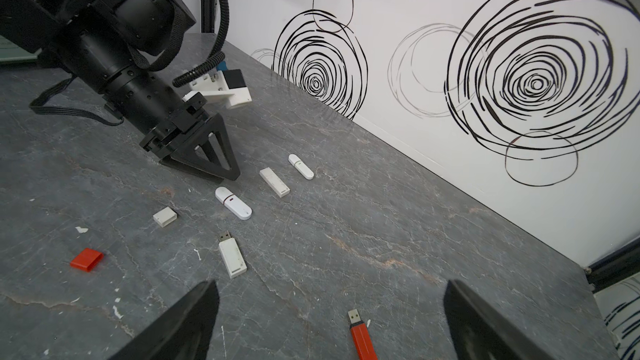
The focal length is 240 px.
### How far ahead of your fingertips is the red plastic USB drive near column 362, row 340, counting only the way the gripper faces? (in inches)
3.1 in

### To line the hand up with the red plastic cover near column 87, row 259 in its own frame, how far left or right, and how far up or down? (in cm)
23.3 cm left, then 9.3 cm down

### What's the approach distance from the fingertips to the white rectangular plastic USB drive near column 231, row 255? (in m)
0.130 m

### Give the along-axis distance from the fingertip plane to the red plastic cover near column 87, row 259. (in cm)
9.5 cm

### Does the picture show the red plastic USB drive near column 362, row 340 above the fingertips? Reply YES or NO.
NO

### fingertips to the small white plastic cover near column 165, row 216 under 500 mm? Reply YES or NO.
YES

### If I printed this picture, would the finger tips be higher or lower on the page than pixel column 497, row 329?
higher

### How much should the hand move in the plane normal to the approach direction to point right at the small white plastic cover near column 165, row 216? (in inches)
7.8 in left, then 3.7 in down

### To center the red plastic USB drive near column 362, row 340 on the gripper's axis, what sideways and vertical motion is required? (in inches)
1.2 in right, then 7.2 in down

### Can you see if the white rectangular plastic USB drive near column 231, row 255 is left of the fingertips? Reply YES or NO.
YES

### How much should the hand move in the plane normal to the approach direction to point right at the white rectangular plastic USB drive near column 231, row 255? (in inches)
4.5 in left, then 5.0 in down

